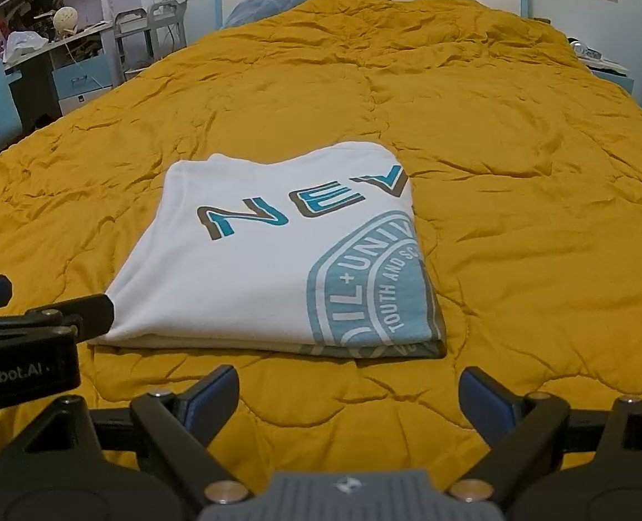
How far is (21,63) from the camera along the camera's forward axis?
1726 mm

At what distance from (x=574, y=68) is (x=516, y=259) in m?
1.24

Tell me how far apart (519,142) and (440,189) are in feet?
0.69

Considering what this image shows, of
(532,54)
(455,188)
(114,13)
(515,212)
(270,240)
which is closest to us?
(270,240)

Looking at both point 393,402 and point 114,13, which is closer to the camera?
point 393,402

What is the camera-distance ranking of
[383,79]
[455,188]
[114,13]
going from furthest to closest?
1. [114,13]
2. [383,79]
3. [455,188]

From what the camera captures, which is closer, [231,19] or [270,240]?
[270,240]

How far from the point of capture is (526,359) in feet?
0.72

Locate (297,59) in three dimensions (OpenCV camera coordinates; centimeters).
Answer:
(-7.9, -61.9, 117.6)

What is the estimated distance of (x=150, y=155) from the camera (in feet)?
1.99

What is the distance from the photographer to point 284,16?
1418 mm

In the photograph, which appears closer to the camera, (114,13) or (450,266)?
(450,266)

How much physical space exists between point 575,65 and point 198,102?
1.31 m

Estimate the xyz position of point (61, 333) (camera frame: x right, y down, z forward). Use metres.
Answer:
(-0.091, 0.025, 0.124)

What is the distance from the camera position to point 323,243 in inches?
11.96

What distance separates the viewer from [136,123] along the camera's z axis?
75.8cm

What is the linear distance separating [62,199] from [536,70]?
3.942 ft

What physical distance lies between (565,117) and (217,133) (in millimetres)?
627

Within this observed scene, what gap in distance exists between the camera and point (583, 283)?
280mm

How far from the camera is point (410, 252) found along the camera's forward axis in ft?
0.94

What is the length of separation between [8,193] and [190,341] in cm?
57.8

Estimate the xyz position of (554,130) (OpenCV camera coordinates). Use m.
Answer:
(0.360, -0.206, 0.553)

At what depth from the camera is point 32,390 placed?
0.366ft
